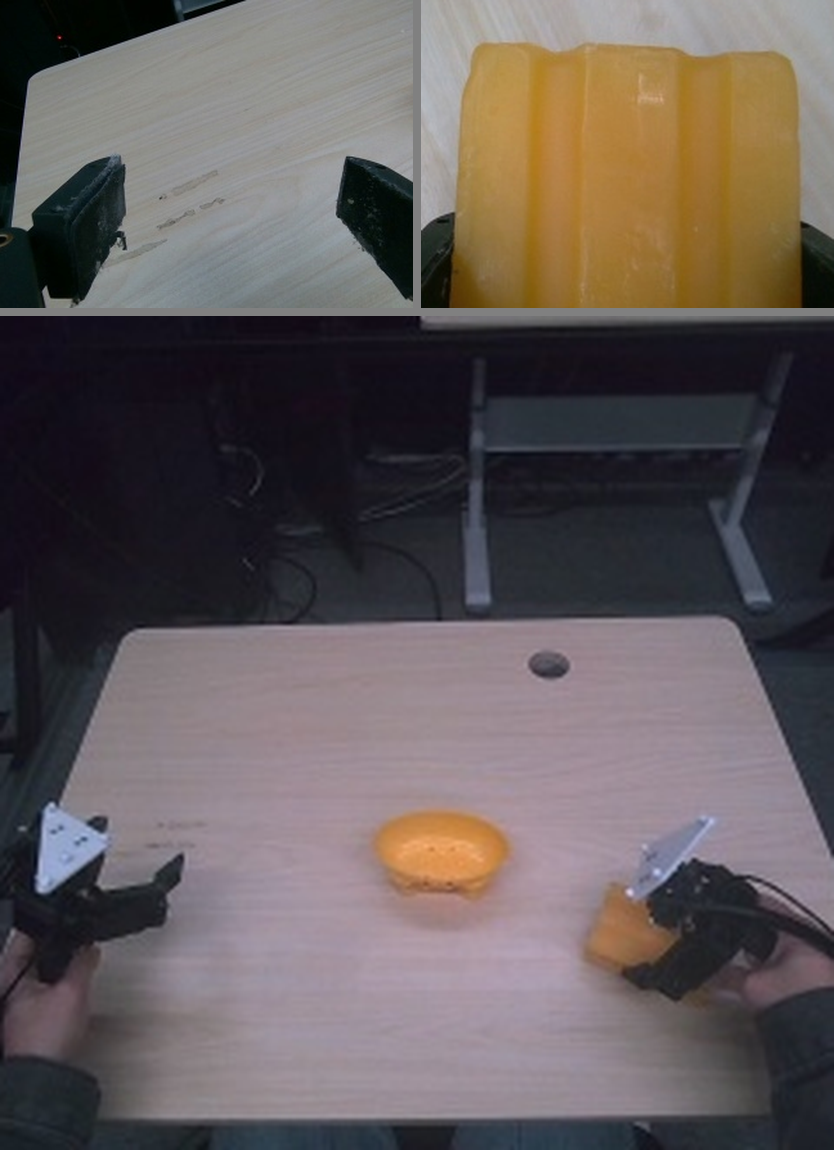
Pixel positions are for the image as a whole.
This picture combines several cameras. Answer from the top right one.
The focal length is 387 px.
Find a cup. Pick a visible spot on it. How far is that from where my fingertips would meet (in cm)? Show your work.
Where the fingertips would meet: pixel (607, 225), depth ≈ 11.2 cm
Cup: pixel (627, 124), depth ≈ 7.6 cm
Ahead = object depth − fingertip depth = 7.6 − 11.2 = -3.6 cm
Right of the fingertips ≈ 0.1 cm
Down from the fingertips ≈ -2.2 cm
Distance = √(ahead² + right² + down²) = √((-3.6)² + 0.1² + (-2.2)²) = 4.2 cm
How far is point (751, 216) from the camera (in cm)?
7.6
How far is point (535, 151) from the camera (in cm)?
7.8
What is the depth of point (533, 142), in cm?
7.8
